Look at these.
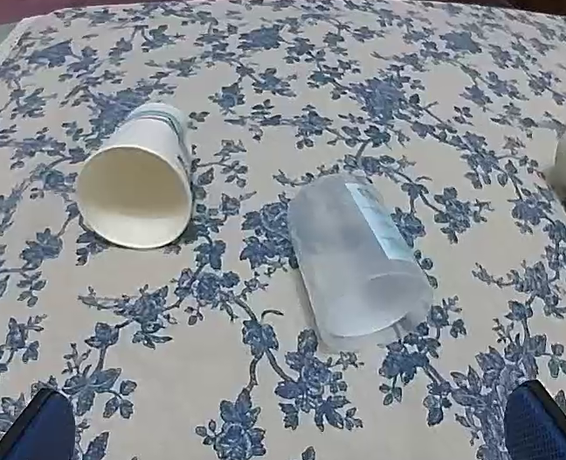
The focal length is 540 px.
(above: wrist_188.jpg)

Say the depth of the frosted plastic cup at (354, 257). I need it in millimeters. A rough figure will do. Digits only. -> 247
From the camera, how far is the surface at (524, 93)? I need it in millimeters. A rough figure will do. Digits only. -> 490
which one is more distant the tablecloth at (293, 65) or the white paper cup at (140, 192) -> tablecloth
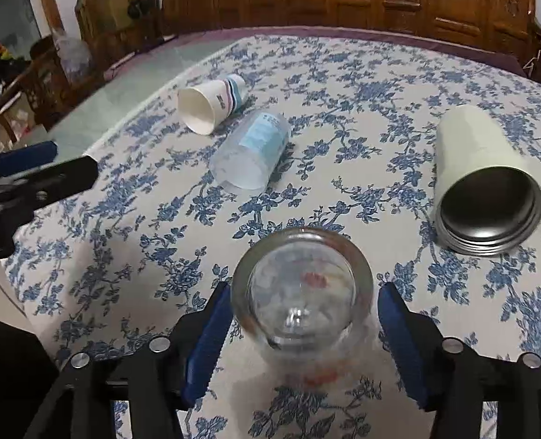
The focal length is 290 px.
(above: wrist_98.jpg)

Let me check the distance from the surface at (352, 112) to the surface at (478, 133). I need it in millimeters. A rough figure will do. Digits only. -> 200
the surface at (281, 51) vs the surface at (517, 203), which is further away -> surface at (281, 51)
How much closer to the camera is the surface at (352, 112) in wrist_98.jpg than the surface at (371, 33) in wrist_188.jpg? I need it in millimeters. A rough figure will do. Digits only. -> 227
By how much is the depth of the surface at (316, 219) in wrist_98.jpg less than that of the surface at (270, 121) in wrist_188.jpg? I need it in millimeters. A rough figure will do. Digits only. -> 179
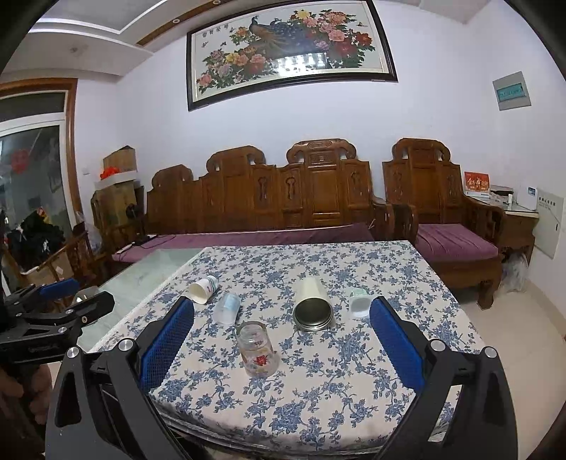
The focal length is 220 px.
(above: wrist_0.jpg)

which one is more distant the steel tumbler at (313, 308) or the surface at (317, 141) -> surface at (317, 141)
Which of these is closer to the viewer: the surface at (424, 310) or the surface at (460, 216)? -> surface at (424, 310)
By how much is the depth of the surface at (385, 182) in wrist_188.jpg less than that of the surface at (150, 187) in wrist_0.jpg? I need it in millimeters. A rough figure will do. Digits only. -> 1600
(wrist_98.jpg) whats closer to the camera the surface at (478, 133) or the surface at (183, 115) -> surface at (478, 133)
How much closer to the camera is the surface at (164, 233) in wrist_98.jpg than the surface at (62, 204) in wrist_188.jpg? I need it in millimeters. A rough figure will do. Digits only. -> 80
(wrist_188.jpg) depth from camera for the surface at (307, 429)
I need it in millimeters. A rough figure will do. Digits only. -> 237
